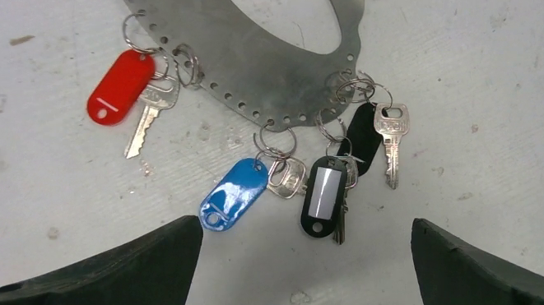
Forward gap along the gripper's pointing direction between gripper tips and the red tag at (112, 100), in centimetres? It's 7.9 centimetres.
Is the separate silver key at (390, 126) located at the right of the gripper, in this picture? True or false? True.
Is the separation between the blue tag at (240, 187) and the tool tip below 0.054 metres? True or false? False.
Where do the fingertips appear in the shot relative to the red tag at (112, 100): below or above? In the shot, the fingertips are below the red tag at (112, 100).
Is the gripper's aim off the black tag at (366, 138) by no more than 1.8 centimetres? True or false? False.
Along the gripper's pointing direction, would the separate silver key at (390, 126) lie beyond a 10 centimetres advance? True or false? False.
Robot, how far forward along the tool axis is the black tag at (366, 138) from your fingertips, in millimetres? Looks like 79 millimetres.
